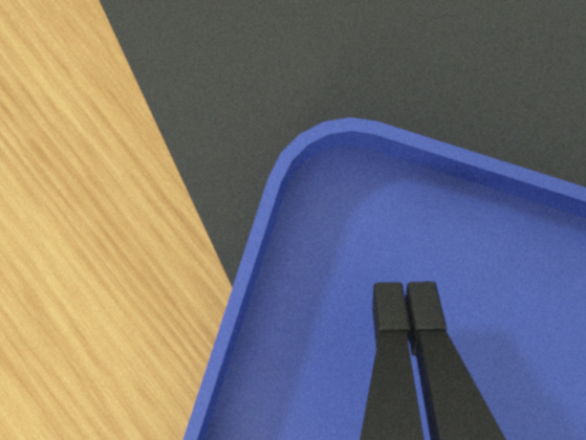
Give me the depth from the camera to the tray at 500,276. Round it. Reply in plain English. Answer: Along the camera's viewing axis, the tray at 500,276 is 16cm out.
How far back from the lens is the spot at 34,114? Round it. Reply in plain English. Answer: The camera is separated from the spot at 34,114 by 18cm.
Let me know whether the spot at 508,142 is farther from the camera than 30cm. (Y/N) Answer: N
